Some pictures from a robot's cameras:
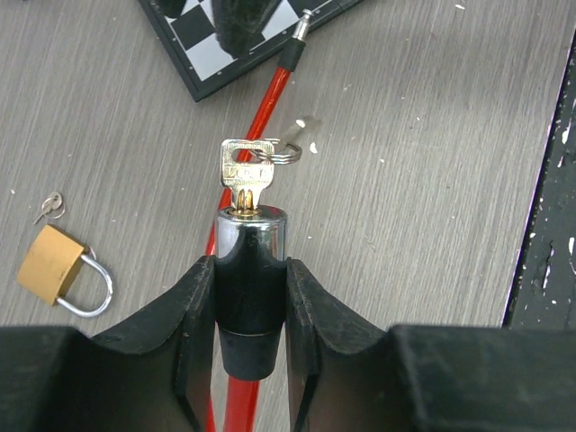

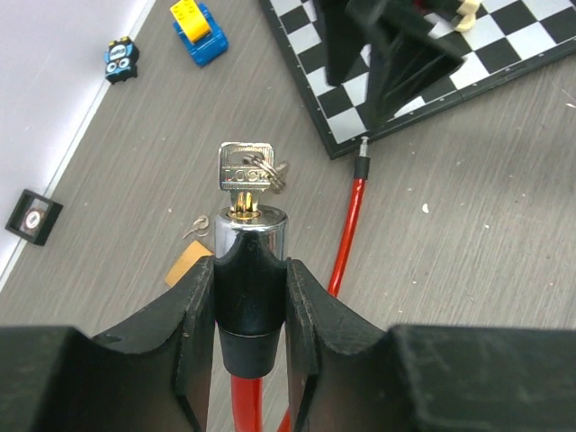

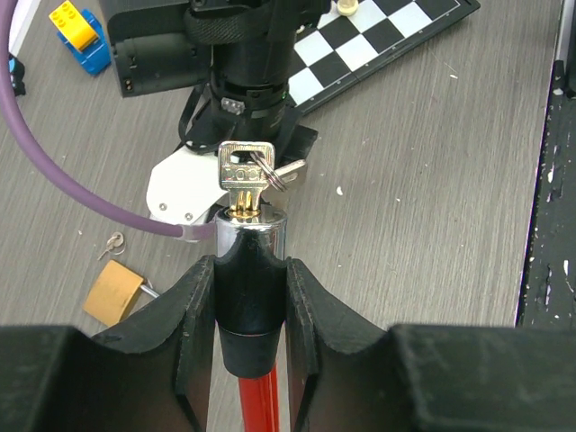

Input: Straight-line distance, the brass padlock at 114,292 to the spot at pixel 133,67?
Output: 294 millimeters
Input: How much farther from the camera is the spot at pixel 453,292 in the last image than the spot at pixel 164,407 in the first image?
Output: 341 millimeters
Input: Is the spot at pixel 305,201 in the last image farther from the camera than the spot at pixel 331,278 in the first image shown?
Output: yes
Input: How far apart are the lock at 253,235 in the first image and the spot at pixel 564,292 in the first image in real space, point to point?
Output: 323 millimeters
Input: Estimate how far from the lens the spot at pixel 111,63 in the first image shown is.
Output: 397 millimeters
